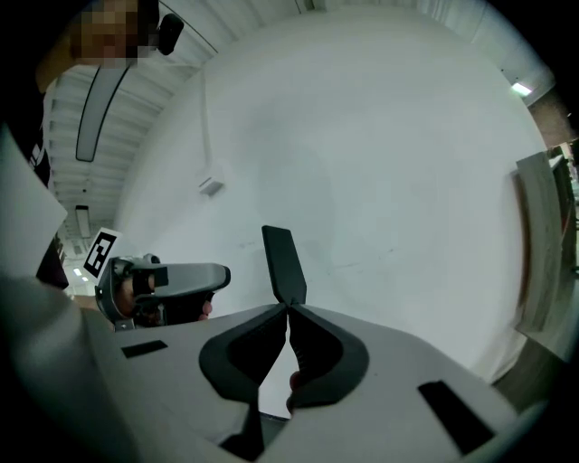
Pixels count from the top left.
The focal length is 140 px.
Q1. Along the viewing direction, how far away is the point at 325,226 in centimetres?
A1. 35.0

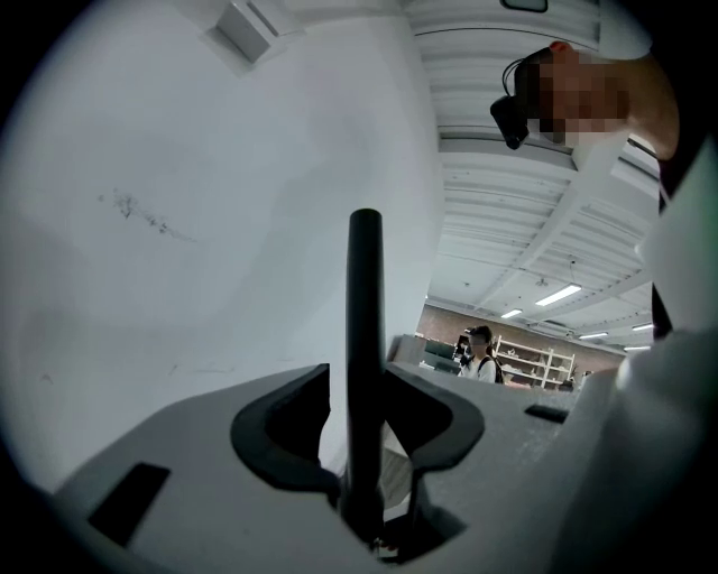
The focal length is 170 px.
Q2. Along the viewing direction, how far away is the point at 342,433 in centimetres?
A2. 64.9

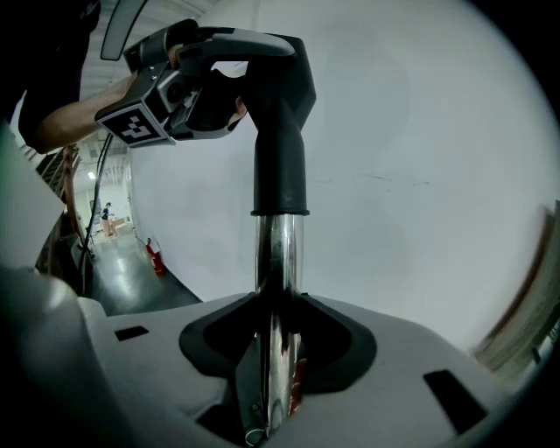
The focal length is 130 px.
Q3. Along the viewing direction, how far away is the shiny wand at 278,263 in centimetres?
A3. 8.7

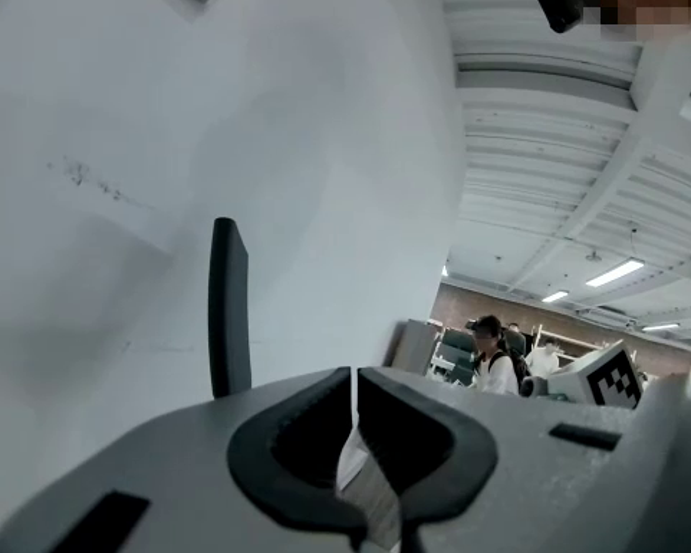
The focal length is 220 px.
Q4. Along the viewing direction, how far away is the point at 408,117 in centimetres?
A4. 58.6

